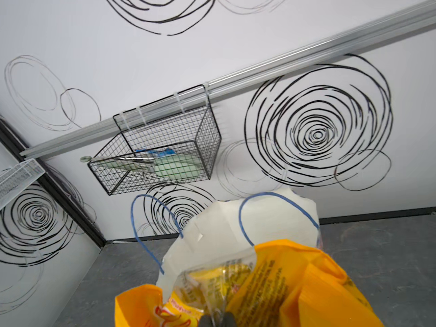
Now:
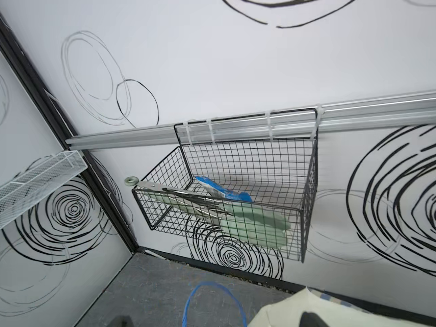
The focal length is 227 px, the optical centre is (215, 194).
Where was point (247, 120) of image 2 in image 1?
[164, 101]
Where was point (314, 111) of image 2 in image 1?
[202, 86]
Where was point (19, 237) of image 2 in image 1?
out of view
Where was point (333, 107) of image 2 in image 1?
[215, 81]
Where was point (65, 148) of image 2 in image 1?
[20, 160]
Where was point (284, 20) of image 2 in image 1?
[171, 30]
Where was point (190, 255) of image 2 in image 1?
[153, 233]
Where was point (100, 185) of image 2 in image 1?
[59, 189]
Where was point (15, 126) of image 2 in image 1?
out of view
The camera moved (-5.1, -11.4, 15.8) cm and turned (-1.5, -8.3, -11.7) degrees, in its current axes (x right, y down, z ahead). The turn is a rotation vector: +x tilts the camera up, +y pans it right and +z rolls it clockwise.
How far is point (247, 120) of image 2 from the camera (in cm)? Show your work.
In image 1: (164, 101)
Lens distortion: small, but non-square pixels can throw off triangulation
Depth ≈ 37.4 cm
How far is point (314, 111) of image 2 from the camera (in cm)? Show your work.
In image 1: (202, 86)
Lens distortion: small, but non-square pixels can throw off triangulation
Depth ≈ 32.2 cm
